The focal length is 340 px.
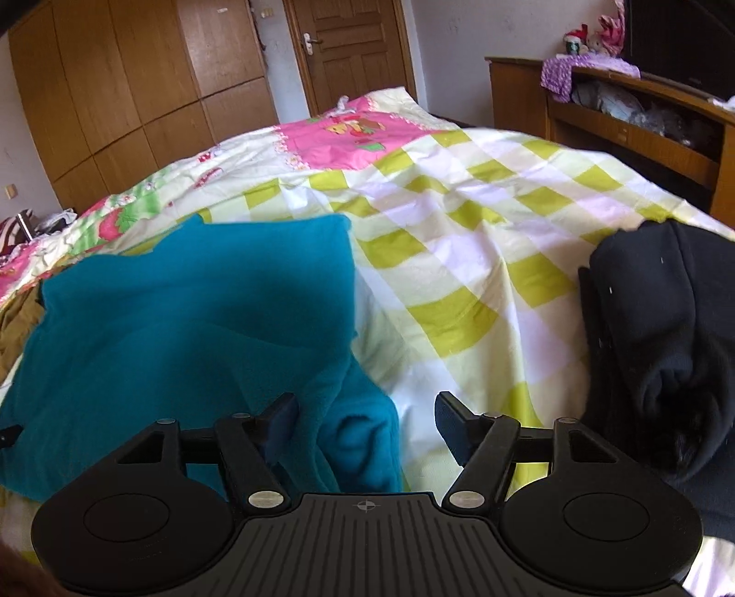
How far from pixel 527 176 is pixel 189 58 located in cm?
209.3

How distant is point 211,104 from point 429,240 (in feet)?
6.80

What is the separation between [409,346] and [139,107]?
2298mm

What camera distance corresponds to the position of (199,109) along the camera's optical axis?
1.62 meters

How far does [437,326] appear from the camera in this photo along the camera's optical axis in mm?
241

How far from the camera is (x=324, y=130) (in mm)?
704

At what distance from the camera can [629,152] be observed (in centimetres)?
68.3

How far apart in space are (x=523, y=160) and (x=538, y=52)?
1.45 metres

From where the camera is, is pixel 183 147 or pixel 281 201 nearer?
pixel 281 201

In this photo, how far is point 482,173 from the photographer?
0.44 meters

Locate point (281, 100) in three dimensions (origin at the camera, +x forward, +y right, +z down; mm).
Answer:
(2183, -671, -1671)

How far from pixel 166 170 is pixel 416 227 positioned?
0.93m

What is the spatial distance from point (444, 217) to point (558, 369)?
0.664ft

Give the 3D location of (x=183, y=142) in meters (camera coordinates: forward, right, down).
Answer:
(1.714, -1.162, -1.105)

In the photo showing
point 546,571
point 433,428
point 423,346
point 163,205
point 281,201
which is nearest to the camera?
point 546,571

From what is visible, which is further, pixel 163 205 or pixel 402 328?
pixel 163 205

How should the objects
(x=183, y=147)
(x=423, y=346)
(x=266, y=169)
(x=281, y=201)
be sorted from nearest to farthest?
(x=423, y=346) → (x=281, y=201) → (x=266, y=169) → (x=183, y=147)

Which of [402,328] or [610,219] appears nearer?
[402,328]

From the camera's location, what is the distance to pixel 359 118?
0.74 metres

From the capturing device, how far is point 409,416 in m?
0.20

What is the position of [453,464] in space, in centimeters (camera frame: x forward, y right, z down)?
(16.8, 4.5, 7.8)

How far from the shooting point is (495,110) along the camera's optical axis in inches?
44.48

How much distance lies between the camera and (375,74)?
7.354ft
